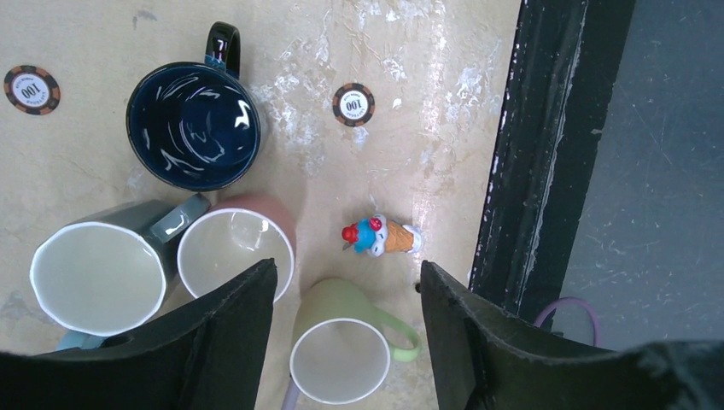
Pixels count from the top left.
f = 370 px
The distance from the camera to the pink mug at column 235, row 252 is 0.36 m.
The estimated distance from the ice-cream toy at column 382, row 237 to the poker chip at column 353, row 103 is 0.13 m.
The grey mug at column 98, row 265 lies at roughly 0.25 m from the camera.
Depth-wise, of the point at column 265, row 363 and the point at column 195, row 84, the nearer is the point at column 195, row 84.
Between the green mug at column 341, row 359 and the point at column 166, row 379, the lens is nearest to the point at column 166, row 379.
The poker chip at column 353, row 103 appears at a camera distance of 0.34 m.
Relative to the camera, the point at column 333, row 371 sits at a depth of 0.33 m.
